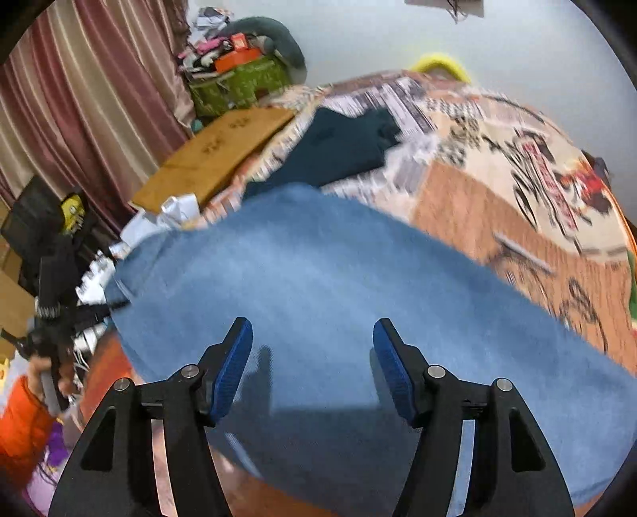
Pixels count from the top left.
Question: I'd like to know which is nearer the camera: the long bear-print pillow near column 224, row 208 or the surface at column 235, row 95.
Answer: Not in the image

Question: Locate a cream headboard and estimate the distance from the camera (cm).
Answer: Not in the image

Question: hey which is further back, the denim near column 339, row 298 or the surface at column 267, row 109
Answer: surface at column 267, row 109

